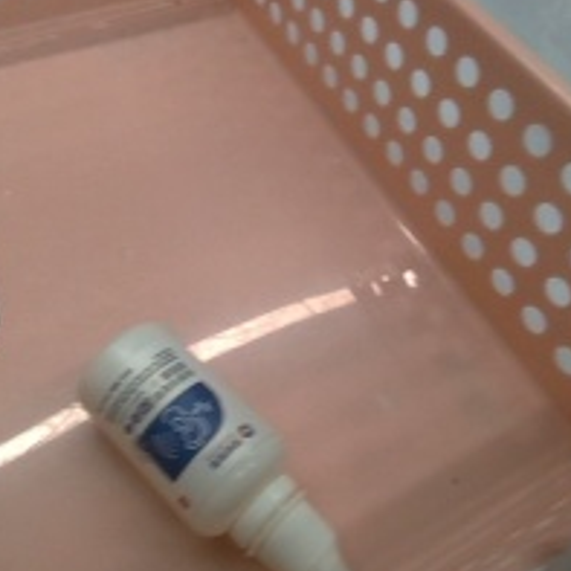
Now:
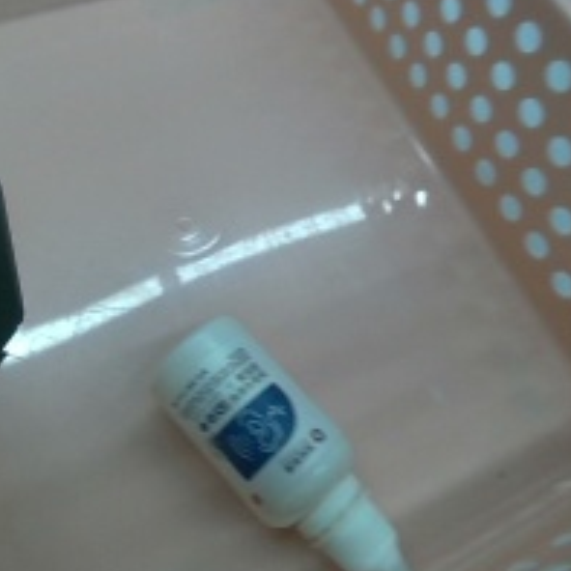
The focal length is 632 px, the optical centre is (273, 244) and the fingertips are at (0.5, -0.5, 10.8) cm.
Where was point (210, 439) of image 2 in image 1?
[134, 441]
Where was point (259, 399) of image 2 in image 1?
[184, 395]
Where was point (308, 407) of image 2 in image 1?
[240, 407]
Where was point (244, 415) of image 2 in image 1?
[169, 413]
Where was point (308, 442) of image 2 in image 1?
[235, 437]
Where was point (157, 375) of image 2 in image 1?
[83, 381]
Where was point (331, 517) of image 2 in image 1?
[263, 518]
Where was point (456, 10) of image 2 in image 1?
[399, 56]
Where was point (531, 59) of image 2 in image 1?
[473, 93]
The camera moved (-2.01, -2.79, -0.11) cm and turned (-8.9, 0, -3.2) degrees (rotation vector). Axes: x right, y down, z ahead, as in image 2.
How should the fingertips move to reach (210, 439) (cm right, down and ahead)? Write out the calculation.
In image 1: (134, 441)
Lens distortion: small
Without the rotation = (134, 441) rotated by (8.9, 0, 3.2) degrees = (131, 330)
Parallax in y = 330 - 439 = -109 px
Pixels from centre = 330 - 244 = 86 px
Depth = (focal length * move down - pixels from centre * move ahead) / parallax = (632 * (-2.79) - 86 * (-0.11)) / (-109) = (-1763.28 - (-9.46)) / (-109) = -1753.82 / (-109) = 16.1 cm
Right of the camera = (x - centre x) * depth / focal length = (210 - 273) * 16.1 / 632 = -1.6 cm
Down from the camera = (y - centre y) * depth / focal length = (439 - 244) * 16.1 / 632 = 5.0 cm
Offset = (right, down, depth) - fingertips = (-1.6, 5.0, 16.1) - (0.5, -0.5, 10.8) = (-2.1, 5.5, 5.3) cm
Is that point where the fingertips would close? no
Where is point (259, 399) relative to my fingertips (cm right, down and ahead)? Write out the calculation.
In image 1: (184, 395)
Lens distortion: small
Without the rotation = (184, 395) rotated by (8.9, 0, 3.2) degrees = (181, 289)
Parallax in y = 289 - 399 = -110 px
Pixels from centre = 289 - 244 = 45 px
Depth = (focal length * move down - pixels from centre * move ahead) / parallax = (632 * (-2.79) - 45 * (-0.11)) / (-110) = (-1763.28 - (-4.95)) / (-110) = -1758.33 / (-110) = 16.0 cm
Right of the camera = (x - centre x) * depth / focal length = (259 - 273) * 16.0 / 632 = -0.4 cm
Down from the camera = (y - centre y) * depth / focal length = (399 - 244) * 16.0 / 632 = 3.9 cm
Offset = (right, down, depth) - fingertips = (-0.4, 3.9, 16.0) - (0.5, -0.5, 10.8) = (-0.9, 4.4, 5.2) cm
Is that point where the fingertips would close? no
